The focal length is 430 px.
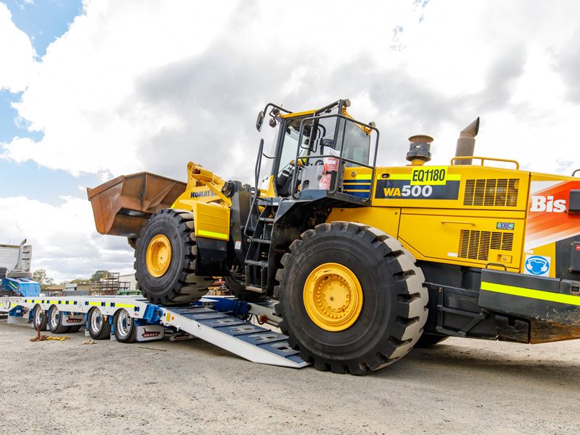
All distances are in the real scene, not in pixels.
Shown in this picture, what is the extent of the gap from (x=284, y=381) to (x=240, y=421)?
4.55 ft

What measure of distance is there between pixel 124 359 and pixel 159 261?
1.96 meters

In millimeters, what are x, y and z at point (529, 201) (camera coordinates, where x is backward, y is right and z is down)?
(-4916, 2755, -179)

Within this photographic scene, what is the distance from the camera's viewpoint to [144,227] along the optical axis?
8602 millimetres

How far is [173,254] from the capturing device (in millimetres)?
7252

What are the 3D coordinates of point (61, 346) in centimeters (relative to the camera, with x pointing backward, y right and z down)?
(-761, -394, 223)

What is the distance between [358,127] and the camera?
6.75 m

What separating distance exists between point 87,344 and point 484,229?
267 inches

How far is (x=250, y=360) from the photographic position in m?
5.85

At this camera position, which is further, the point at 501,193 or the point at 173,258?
the point at 173,258

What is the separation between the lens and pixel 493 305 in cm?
457

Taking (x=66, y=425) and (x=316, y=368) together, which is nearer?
(x=66, y=425)

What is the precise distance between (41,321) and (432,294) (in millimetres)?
9028

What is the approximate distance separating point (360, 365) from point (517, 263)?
6.99ft

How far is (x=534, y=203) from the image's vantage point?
16.1 ft

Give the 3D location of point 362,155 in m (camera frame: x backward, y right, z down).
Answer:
(-6.69, 1.12, -0.95)

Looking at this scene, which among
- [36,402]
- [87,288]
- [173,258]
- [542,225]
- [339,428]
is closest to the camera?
[339,428]

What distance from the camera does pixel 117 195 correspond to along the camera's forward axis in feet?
28.9

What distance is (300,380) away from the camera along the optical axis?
15.8ft

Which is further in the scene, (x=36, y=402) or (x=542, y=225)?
(x=542, y=225)

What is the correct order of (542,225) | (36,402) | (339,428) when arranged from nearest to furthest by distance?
(339,428)
(36,402)
(542,225)

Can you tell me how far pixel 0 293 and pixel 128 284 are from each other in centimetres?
1210

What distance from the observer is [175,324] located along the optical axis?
22.7 feet
